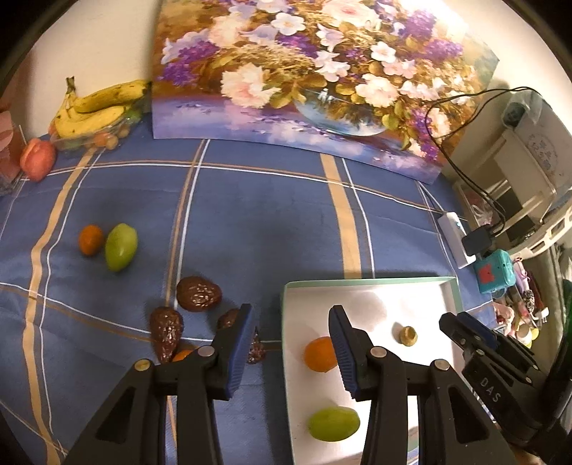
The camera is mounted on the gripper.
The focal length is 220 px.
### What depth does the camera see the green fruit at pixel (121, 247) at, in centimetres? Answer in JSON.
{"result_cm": 17.5}

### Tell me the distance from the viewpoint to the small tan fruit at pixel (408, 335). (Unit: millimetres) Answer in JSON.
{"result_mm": 228}

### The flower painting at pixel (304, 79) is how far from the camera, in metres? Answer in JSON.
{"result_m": 0.245}

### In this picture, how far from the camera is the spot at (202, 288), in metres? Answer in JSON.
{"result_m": 0.189}

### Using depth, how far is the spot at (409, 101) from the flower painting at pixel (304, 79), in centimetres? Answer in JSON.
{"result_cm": 18.5}

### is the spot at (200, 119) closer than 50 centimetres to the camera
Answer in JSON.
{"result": true}

